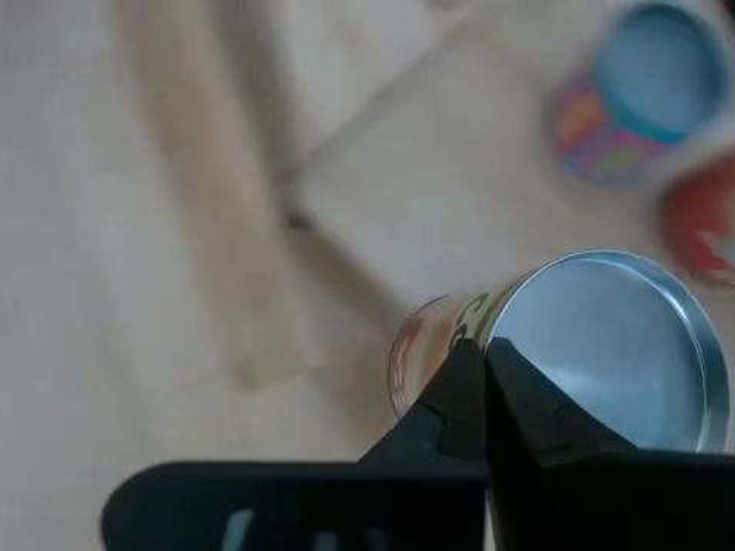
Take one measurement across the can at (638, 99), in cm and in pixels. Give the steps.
Real span ≈ 5.5 cm
Edges: (592, 58), (685, 140)
Span in the image = sqrt((685 - 592)^2 + (140 - 58)^2) = 124 px
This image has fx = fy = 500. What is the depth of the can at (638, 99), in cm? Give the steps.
Depth = focal length * real span / span in the image = 500 * 5.5 / 124 = 22.2 cm
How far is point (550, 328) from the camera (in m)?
0.128
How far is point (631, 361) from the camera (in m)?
0.134
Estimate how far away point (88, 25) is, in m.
0.279
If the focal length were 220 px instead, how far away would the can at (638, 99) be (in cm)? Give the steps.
Depth = focal length * real span / span in the image = 220 * 5.5 / 124 = 9.8 cm
